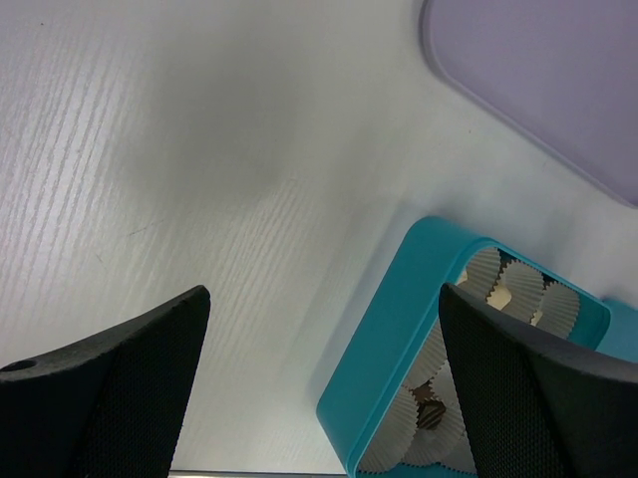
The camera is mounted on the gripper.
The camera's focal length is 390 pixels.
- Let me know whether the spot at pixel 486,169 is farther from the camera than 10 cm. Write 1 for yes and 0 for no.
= 1
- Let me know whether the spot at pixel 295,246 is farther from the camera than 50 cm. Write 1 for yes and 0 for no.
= 0
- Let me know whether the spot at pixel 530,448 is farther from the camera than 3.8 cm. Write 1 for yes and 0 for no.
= 1
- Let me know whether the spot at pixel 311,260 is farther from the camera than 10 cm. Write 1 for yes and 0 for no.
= 1
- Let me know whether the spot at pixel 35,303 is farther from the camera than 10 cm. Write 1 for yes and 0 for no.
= 1
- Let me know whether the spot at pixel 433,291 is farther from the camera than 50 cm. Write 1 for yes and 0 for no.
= 0
